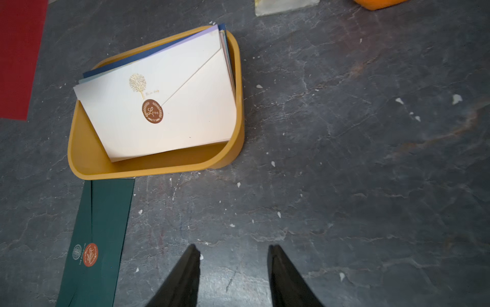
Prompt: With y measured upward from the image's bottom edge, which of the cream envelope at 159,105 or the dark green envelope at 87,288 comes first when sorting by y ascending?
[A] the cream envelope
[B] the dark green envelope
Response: [B] the dark green envelope

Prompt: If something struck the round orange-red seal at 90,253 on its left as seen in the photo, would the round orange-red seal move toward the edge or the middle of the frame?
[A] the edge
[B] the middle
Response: [B] the middle

